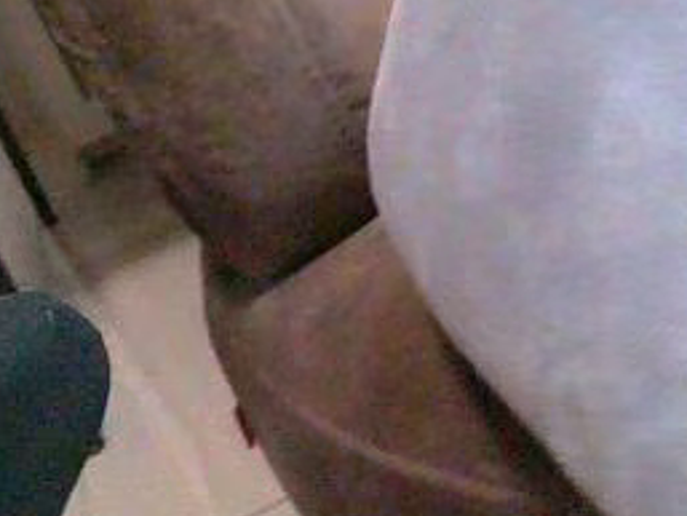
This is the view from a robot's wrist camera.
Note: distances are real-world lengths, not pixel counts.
The distance from the spot at column 314, row 193 to the spot at column 482, row 86 is 7.7 inches.
The distance from the spot at column 303, row 54 to the spot at column 407, row 477 is 7.1 inches.
The distance from the spot at column 212, row 49 to the spot at column 372, row 330 is 5.2 inches.
Comparing the spot at column 407, row 477 with the spot at column 314, row 193, the nearer to the camera is the spot at column 407, row 477.
The z-distance from the camera to the spot at column 303, row 54 is 18.1 inches.
The spot at column 372, row 330 is at a depth of 17.7 inches.
Depth-wise, of the spot at column 482, row 86 and the spot at column 212, row 49, the nearer is the spot at column 482, row 86.
